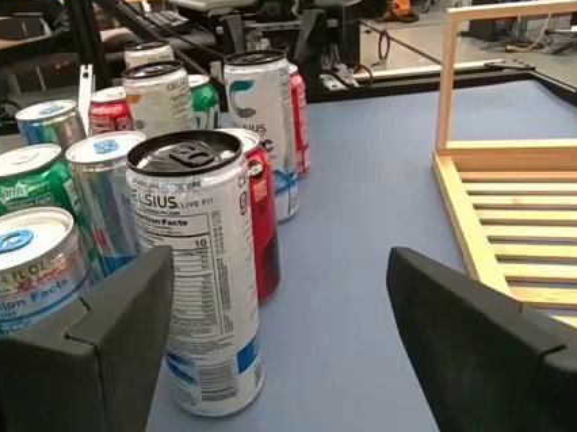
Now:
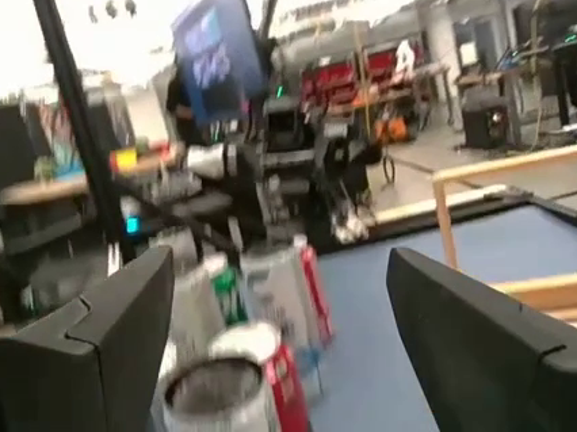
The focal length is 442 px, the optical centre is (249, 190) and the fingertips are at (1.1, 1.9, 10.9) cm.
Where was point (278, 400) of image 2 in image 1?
[250, 197]
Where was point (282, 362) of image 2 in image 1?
[258, 161]
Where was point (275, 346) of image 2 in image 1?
[252, 146]
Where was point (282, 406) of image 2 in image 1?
[253, 203]
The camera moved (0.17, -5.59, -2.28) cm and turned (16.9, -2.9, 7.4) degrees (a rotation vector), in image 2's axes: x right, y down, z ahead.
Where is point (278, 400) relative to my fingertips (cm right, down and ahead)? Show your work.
Same point in image 1: (250, 197)
Lens distortion: small
Corrected for the turn = (250, 197) rotated by (-16.9, 2.9, -7.4) degrees = (283, 330)
Parallax in y = 330 - 400 = -70 px
Pixels from centre = 330 - 190 = 140 px
Depth = (focal length × move down - pixels from centre × move ahead) / parallax = (442 × (-5.59) - 140 × (-2.28)) / (-70) = (-2470.78 - (-319.2)) / (-70) = -2151.58 / (-70) = 30.7 cm
Right of the camera = (x - centre x) × depth / focal length = (278 - 249) × 30.7 / 442 = 2.0 cm
Down from the camera = (y - centre y) × depth / focal length = (400 - 190) × 30.7 / 442 = 14.6 cm
Offset = (right, down, depth) - fingertips = (2.0, 14.6, 30.7) - (1.1, 1.9, 10.9) = (0.9, 12.7, 19.8) cm
If I closed now, would that point be between the fingertips? no
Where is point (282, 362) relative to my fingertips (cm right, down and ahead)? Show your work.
Same point in image 1: (258, 161)
Lens distortion: small
Corrected for the turn = (258, 161) rotated by (-16.9, 2.9, -7.4) degrees = (286, 291)
Parallax in y = 291 - 362 = -71 px
Pixels from centre = 291 - 190 = 101 px
Depth = (focal length × move down - pixels from centre × move ahead) / parallax = (442 × (-5.59) - 101 × (-2.28)) / (-71) = (-2470.78 - (-230.28)) / (-71) = -2240.5 / (-71) = 31.6 cm
Right of the camera = (x - centre x) × depth / focal length = (282 - 249) × 31.6 / 442 = 2.4 cm
Down from the camera = (y - centre y) × depth / focal length = (362 - 190) × 31.6 / 442 = 12.3 cm
Offset = (right, down, depth) - fingertips = (2.4, 12.3, 31.6) - (1.1, 1.9, 10.9) = (1.3, 10.4, 20.7) cm
If I closed now, would that point be between the fingertips? no
